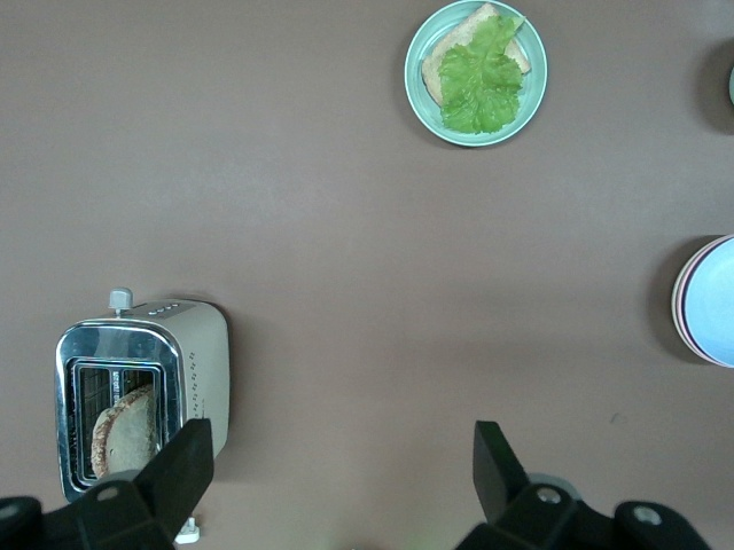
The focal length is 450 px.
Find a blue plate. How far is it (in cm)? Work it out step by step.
Position in the image: (715, 300)
Endpoints: (708, 252), (708, 354)
Size in pixels = 354 - 252 = 102 px
Actual size ≈ 14.4 cm
Distance = focal length × actual size / size in pixels = 450 × 14.4 / 102 = 63.5 cm
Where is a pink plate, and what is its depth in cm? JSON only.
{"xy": [680, 311], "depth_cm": 62.0}
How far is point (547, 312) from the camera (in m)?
0.669
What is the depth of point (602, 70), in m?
0.628
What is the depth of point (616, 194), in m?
0.648
